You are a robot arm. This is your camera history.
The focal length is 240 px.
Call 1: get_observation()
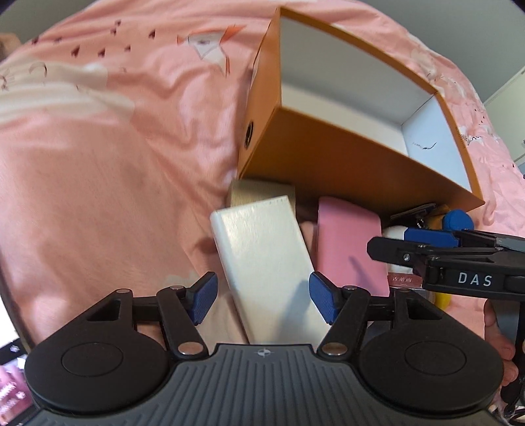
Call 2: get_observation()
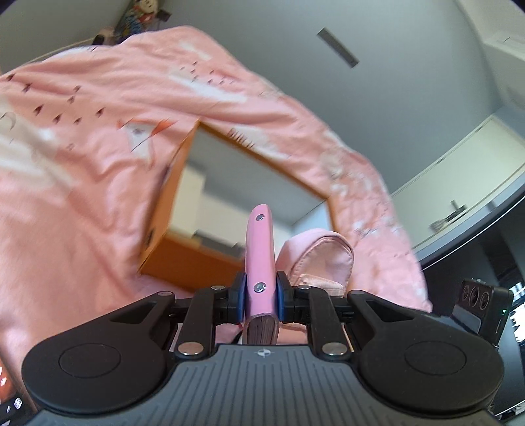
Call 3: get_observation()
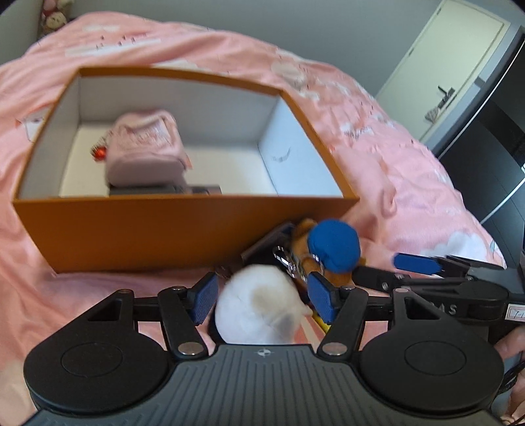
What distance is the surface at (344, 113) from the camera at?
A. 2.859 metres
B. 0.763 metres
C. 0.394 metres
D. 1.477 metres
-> B
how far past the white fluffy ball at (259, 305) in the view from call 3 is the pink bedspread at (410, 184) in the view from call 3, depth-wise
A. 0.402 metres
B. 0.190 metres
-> B
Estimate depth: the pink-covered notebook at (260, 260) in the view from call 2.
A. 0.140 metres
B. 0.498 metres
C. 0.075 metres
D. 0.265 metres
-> A
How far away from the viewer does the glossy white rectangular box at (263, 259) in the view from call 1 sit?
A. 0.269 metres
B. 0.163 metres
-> B
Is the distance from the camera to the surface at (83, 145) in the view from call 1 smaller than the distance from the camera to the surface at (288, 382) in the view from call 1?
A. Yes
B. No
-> B
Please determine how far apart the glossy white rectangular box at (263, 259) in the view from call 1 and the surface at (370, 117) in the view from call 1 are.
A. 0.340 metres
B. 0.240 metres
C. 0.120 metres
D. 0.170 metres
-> A
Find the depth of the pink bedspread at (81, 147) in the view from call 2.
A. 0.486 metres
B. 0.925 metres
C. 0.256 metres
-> C
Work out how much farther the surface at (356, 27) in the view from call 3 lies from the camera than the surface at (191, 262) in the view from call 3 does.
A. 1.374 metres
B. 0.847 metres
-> A
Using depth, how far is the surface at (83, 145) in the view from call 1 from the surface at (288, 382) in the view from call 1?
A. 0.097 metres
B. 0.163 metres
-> B
